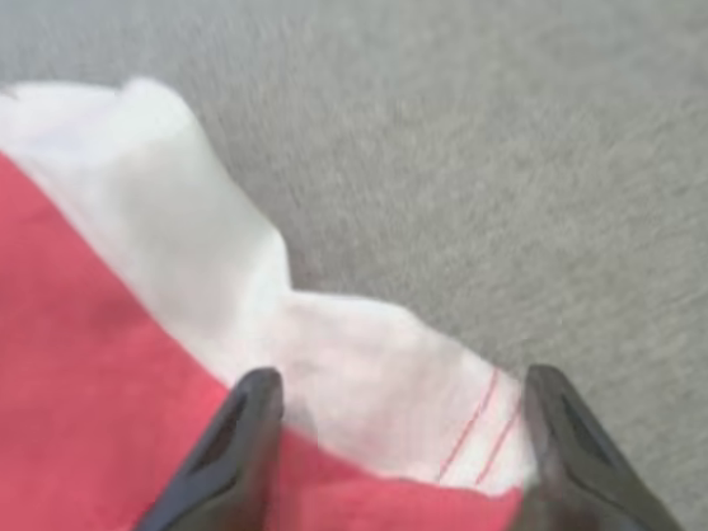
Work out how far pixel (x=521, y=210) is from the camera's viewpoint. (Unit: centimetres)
14.1 centimetres.
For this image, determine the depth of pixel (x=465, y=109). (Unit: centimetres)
15.9 centimetres.
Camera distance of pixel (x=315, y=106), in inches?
6.7 inches.
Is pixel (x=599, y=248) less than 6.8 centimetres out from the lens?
Nope.
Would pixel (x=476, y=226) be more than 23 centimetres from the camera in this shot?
Nope.
